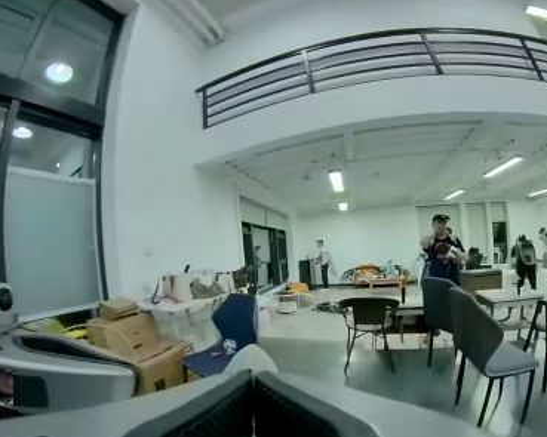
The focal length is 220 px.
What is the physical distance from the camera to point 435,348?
1857mm

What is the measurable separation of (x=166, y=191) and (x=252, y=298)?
1.79 metres

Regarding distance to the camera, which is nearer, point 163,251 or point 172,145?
point 163,251

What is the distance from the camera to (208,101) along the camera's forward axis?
3428 millimetres

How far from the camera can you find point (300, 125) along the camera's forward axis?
103.98 inches

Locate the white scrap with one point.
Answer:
[246,360]

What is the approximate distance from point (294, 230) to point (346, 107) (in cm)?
469.4

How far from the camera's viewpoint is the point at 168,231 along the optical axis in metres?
2.50

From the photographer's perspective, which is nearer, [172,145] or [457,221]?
[172,145]

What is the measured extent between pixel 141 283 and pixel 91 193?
1123 mm

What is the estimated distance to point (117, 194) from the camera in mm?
1919

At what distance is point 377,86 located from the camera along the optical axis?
2.37m

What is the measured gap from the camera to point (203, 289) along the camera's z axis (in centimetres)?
192.9

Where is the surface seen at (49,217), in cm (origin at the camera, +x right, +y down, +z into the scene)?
(-206.4, -11.3, 153.1)

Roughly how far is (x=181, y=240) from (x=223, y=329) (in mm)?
1495

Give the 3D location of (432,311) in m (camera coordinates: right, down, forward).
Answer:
(1.293, 0.690, 1.509)

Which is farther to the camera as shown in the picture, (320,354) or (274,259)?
(274,259)

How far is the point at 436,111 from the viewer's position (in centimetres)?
213.1
